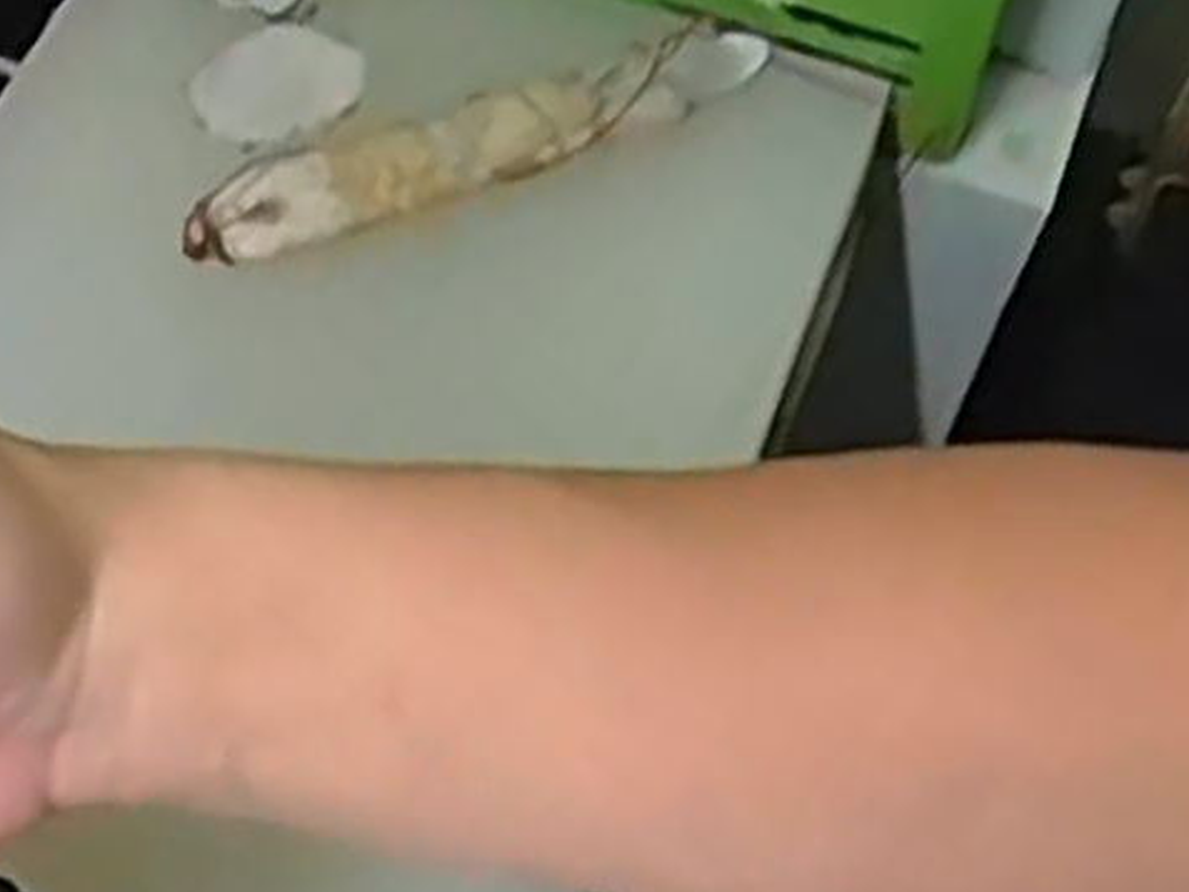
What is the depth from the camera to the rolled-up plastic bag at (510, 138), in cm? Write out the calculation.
Opposite edges: (181, 238), (764, 49)
Actual span across the line of sight ≈ 17.1 cm
Apparent span = √((764 - 181)² + (238 - 49)²) = 613 px
Focal length ≈ 1900 px
Depth = focal length × actual span / apparent span = 1900 × 17.1 / 613 = 53.0 cm
